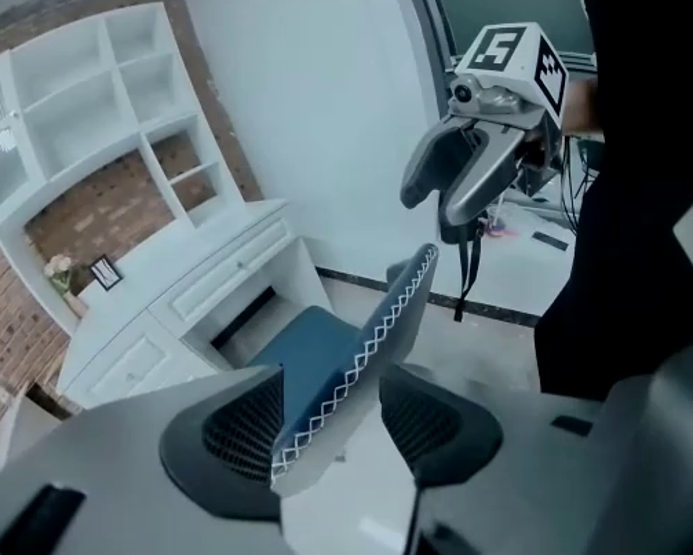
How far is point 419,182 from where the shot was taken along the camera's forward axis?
0.180 metres

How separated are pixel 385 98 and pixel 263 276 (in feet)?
4.288

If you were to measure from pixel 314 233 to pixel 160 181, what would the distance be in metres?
0.906

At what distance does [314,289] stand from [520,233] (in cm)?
103.5

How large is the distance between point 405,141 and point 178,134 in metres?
1.175

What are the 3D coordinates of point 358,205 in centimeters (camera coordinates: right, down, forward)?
(6.4, -35.3, 98.6)

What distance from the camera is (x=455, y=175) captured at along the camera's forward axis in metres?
0.197

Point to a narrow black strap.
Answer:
(466, 267)

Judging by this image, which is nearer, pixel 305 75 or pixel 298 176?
pixel 305 75

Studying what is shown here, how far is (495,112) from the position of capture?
0.126m

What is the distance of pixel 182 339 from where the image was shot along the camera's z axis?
1.755ft

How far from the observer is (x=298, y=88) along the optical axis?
69.5cm

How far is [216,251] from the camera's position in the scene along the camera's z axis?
1.898 feet

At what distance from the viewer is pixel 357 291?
53.10 inches

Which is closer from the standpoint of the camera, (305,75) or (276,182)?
(305,75)

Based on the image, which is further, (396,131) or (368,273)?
(368,273)

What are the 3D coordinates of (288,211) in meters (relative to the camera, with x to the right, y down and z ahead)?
(-0.228, -0.263, 0.776)

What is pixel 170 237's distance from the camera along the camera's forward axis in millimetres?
845
